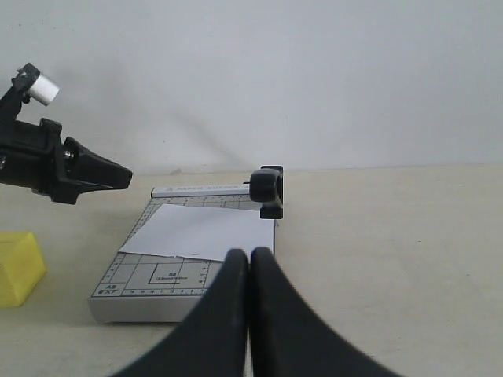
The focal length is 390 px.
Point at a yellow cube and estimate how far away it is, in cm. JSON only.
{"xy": [21, 262], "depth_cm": 45.1}
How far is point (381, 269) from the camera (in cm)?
44.7
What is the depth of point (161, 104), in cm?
68.7
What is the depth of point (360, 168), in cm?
70.0
